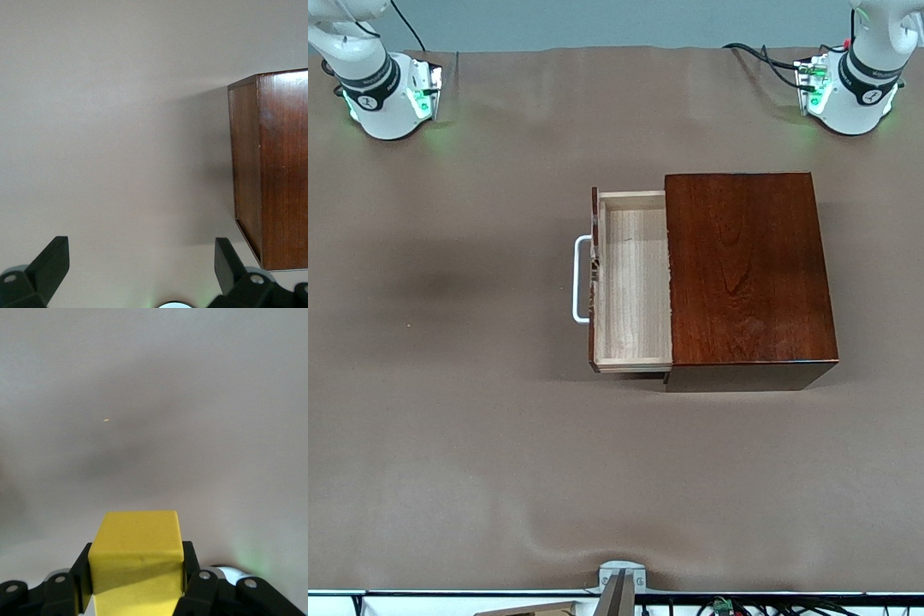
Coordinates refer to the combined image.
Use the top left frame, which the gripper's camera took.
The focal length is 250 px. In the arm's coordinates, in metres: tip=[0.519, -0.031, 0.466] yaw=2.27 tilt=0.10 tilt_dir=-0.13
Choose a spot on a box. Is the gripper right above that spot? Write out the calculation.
Box: pixel (302, 167)
Where the gripper would land: (167, 152)
Error right in the image ~ 0.229 m
Error up in the image ~ 0.003 m
Image right, in the arm's axes = (cos(yaw), sin(yaw)) = (cos(2.27), sin(2.27)) = (-0.644, 0.765)
Image up, in the arm's axes = (-sin(yaw), cos(yaw)) = (-0.765, -0.644)
Move = error right * image right + error up * image up = 0.229 * (-0.644, 0.765) + 0.003 * (-0.765, -0.644) = (-0.150, 0.173) m
Target = tip + move = (0.519, -0.031) + (-0.150, 0.173) = (0.369, 0.142) m
Distance to move = sqrt((-0.150)**2 + 0.173**2) = 0.229 m
Lined up (within 0.02 m)? 0.229 >= 0.02, so no
